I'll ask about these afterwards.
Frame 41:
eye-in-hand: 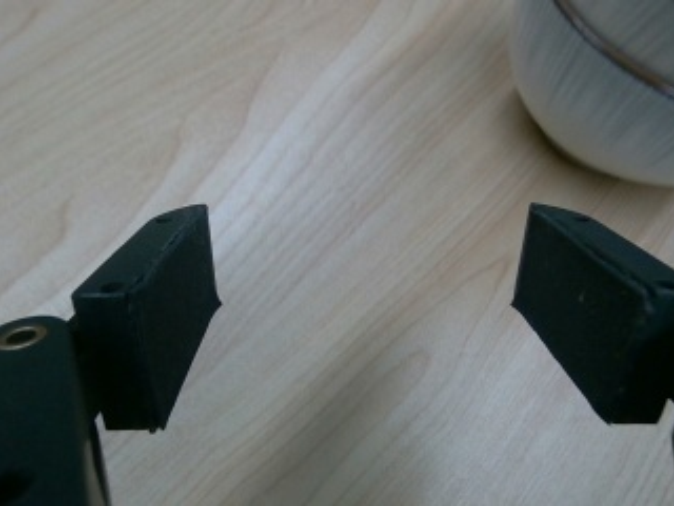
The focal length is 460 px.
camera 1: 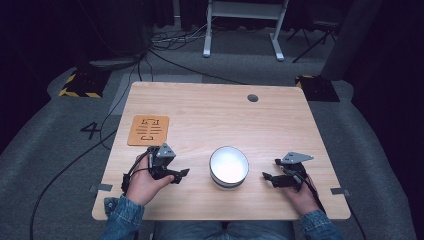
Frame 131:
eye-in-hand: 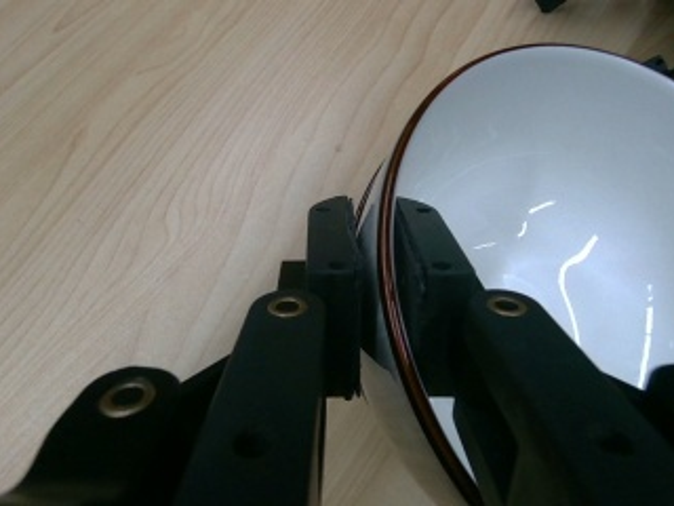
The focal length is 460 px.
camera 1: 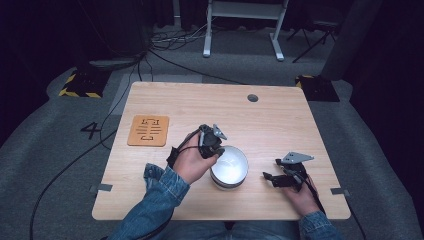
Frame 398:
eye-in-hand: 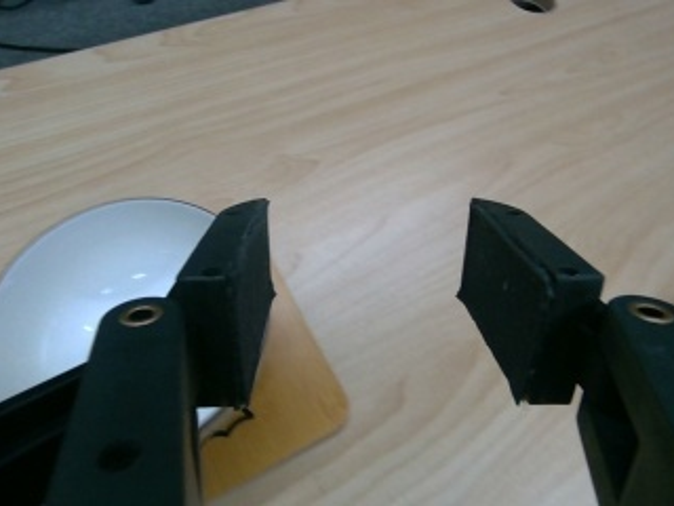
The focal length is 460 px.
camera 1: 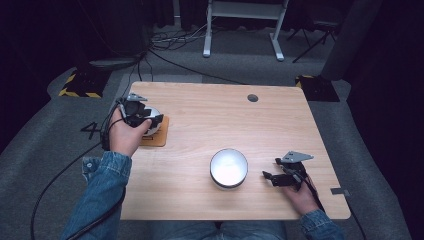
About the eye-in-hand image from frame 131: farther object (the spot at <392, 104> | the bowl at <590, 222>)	The spot at <392, 104>.
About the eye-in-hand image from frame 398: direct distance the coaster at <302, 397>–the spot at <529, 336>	176 millimeters.
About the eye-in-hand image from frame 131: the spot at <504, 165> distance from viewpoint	167 millimeters.
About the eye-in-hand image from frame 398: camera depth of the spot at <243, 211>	106 millimeters.
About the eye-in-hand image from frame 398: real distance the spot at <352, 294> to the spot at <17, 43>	1402 millimeters.
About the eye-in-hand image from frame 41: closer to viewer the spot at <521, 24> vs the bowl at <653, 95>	The bowl at <653, 95>.
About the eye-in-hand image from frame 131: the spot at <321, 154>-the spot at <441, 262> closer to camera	The spot at <441, 262>.
